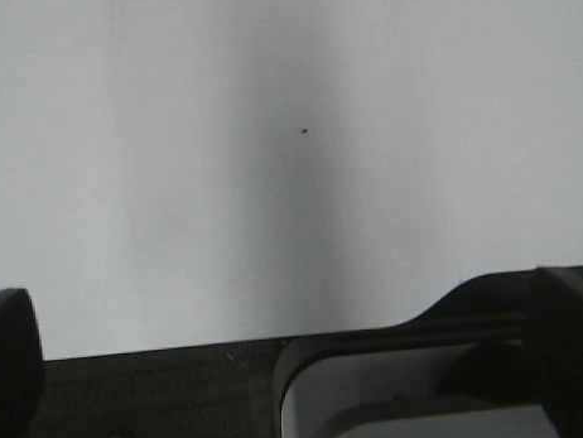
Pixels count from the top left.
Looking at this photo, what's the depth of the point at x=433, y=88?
33.6 cm.
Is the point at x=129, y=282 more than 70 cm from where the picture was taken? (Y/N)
N.
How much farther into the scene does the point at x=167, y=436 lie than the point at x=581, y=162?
77.5 cm.
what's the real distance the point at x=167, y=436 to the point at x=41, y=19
95.2 cm.
